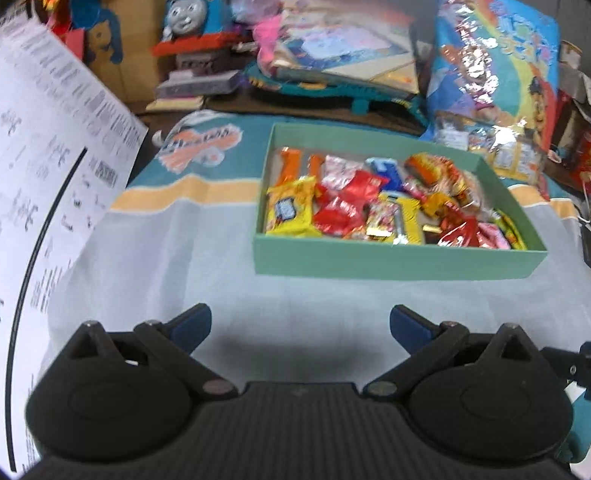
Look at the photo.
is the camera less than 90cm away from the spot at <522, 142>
Yes.
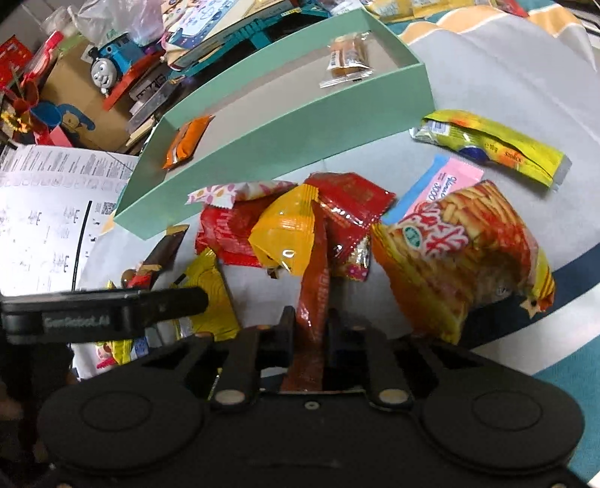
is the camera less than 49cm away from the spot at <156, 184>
Yes.
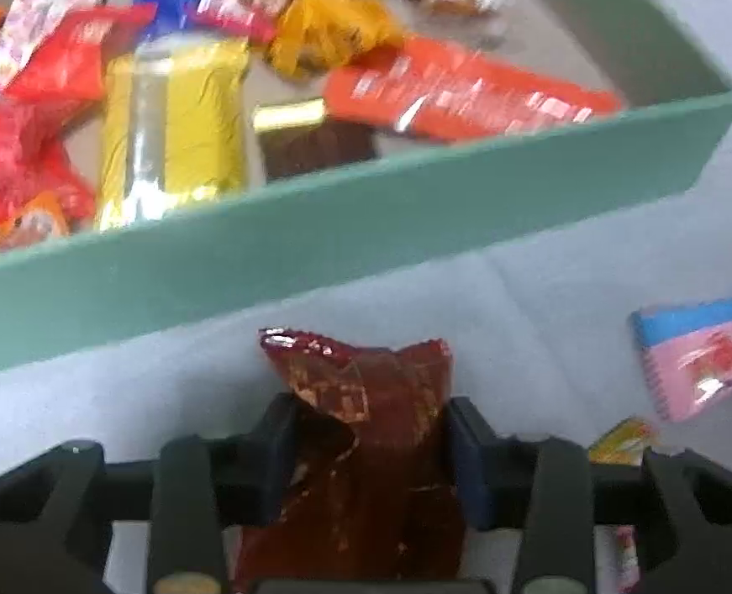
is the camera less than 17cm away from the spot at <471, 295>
No.
